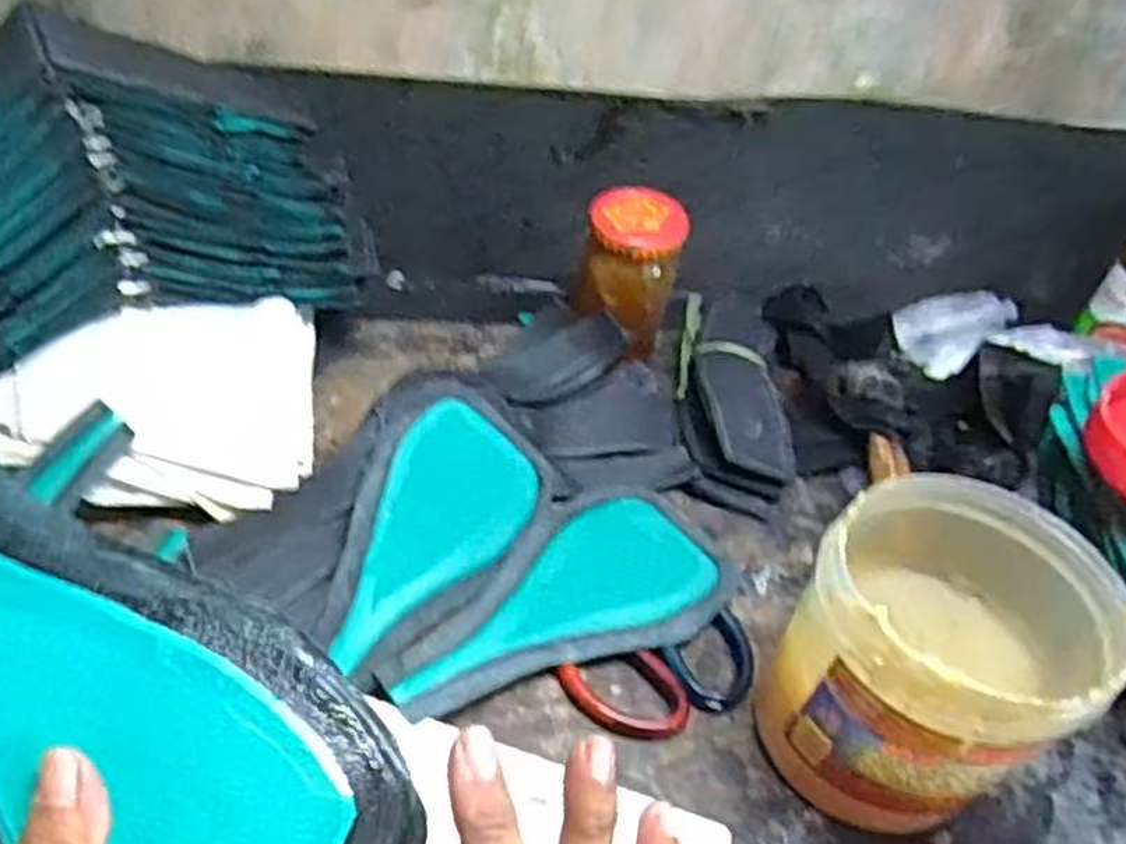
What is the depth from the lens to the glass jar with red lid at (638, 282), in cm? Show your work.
Opposite edges: (675, 198), (629, 353)
Actual span across the view ≈ 10.5 cm
Span in pixels = √((675 − 629)² + (353 − 198)²) = 162 px
Focal length ≈ 950 px
Distance from the camera = focal length × actual span / span in pixels = 950 × 10.5 / 162 = 61.6 cm
